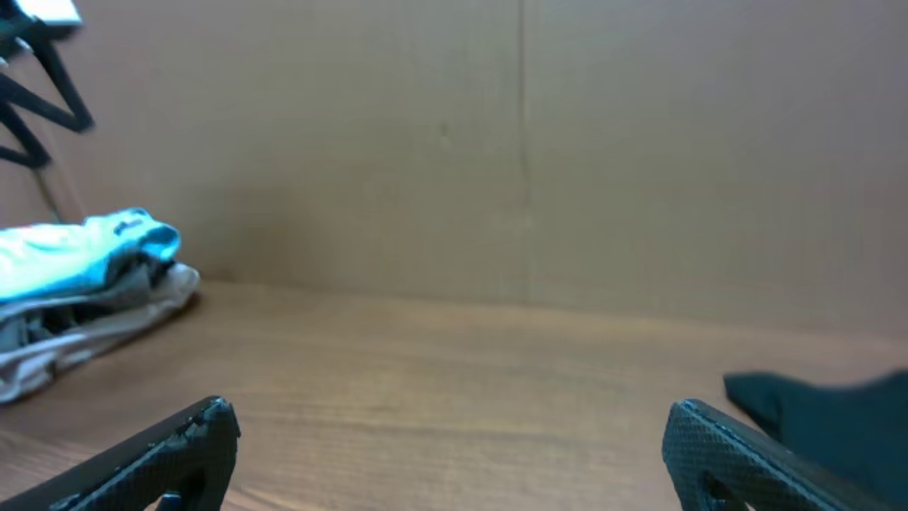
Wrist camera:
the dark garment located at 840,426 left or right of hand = right
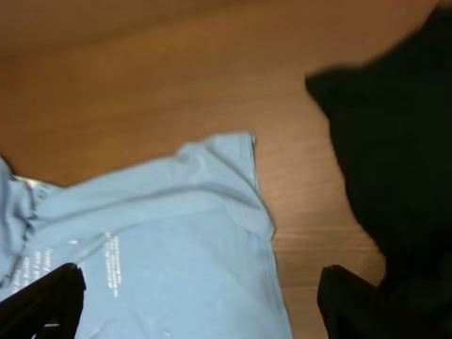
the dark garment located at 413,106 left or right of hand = right
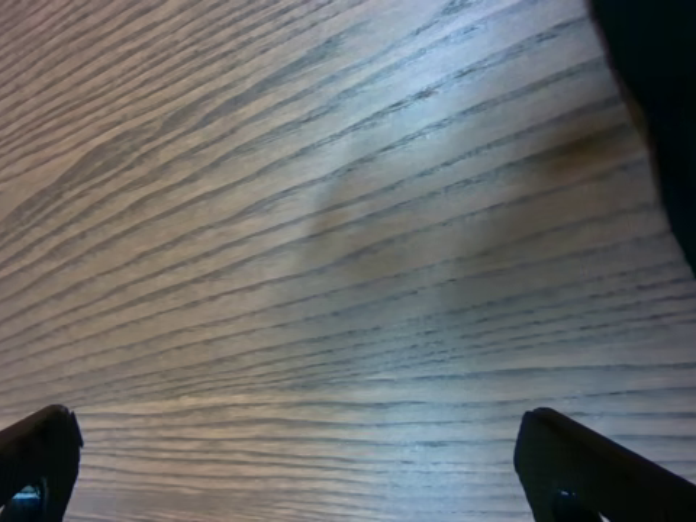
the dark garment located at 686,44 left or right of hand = right
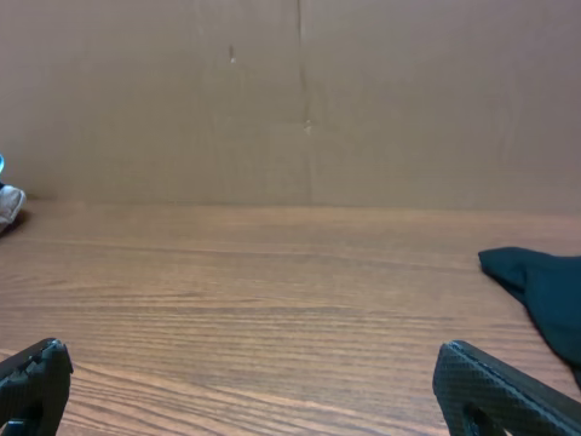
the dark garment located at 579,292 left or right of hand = right
